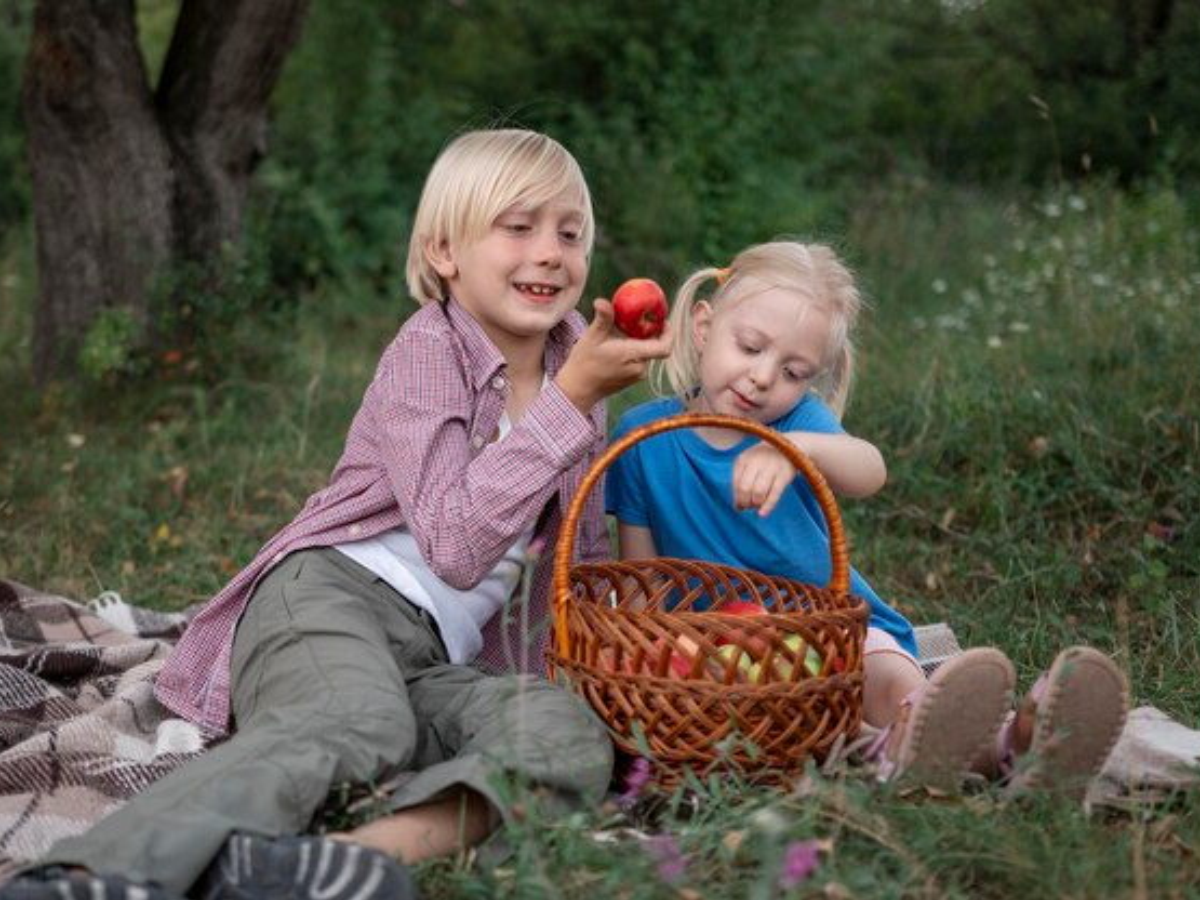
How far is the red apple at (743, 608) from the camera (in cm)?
297.3
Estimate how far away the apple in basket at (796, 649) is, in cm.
272.1
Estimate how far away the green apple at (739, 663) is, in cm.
268.2
